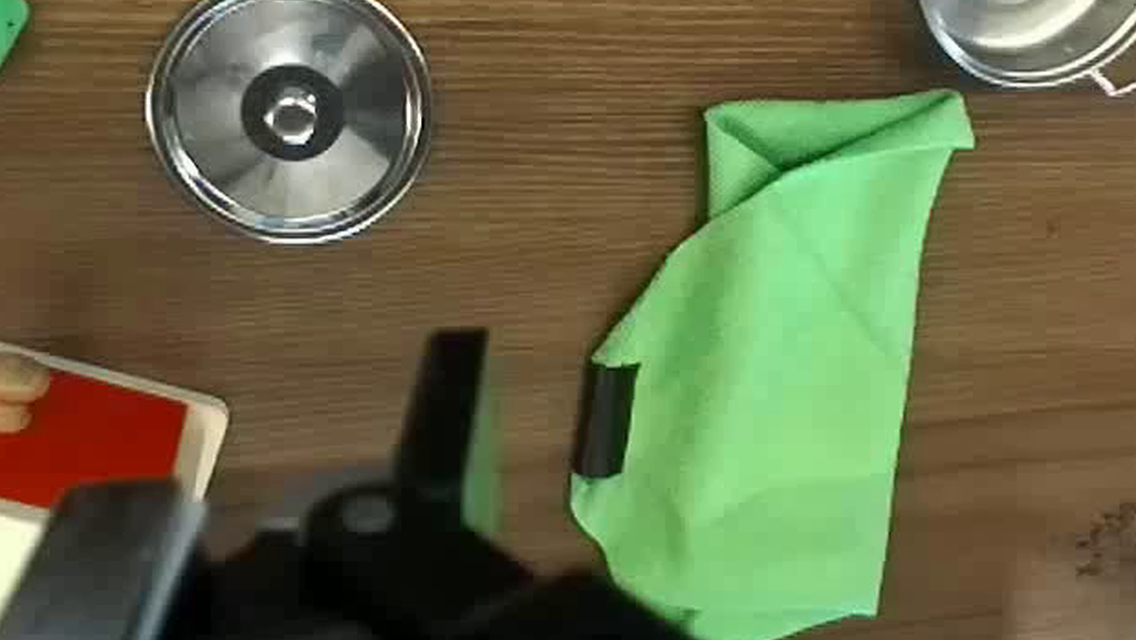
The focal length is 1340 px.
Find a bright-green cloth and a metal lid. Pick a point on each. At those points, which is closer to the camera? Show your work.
Bright-green cloth: at (737, 519), depth ≈ 53.9 cm
Metal lid: at (290, 83), depth ≈ 45.8 cm
Depths: 45.8 < 53.9
Closer: metal lid
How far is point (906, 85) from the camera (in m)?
0.50
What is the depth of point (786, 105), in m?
0.48
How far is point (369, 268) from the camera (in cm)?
49.4
